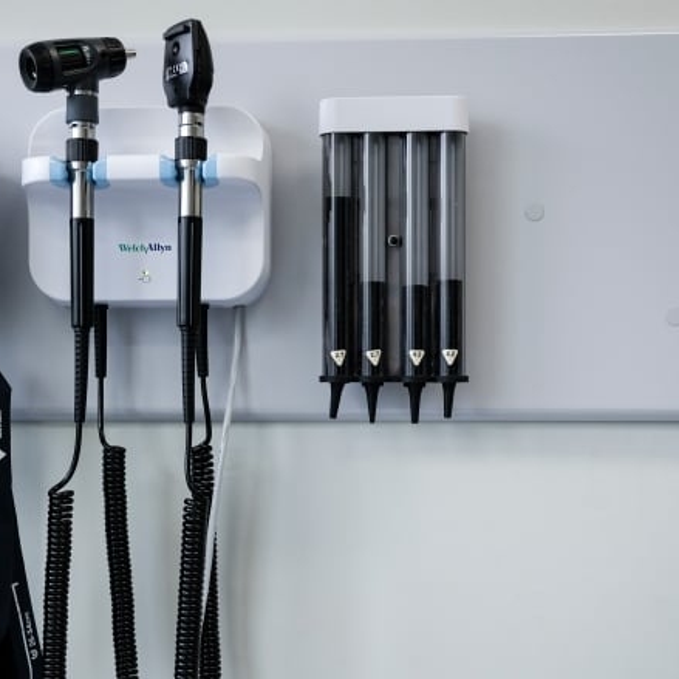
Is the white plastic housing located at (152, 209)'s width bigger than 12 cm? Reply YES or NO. YES
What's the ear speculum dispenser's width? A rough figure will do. 10 cm
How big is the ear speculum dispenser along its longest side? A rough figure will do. 24 cm
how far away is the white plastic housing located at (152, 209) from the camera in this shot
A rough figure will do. 110 cm
